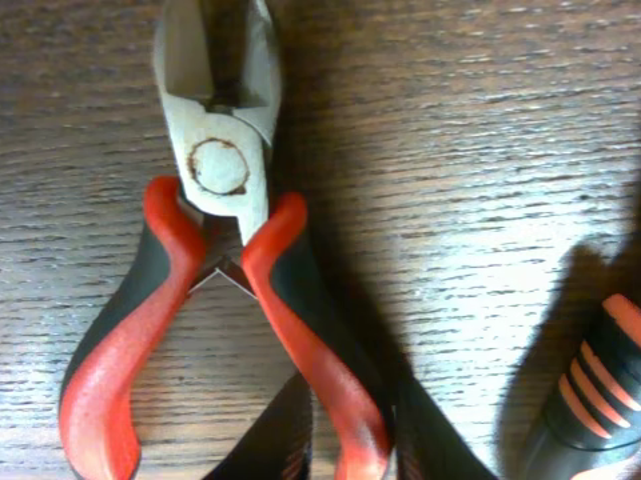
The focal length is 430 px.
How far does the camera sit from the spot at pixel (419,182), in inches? Around 2.8 in.
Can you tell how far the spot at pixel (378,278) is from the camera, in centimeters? Somewhere near 8.1 cm.
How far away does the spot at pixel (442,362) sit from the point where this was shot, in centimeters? I'd say 9.1 cm.
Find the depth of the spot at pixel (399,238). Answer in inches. 3.0 in.
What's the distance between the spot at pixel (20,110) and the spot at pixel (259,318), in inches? I'd say 2.1 in.
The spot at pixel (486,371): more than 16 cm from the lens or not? Nope
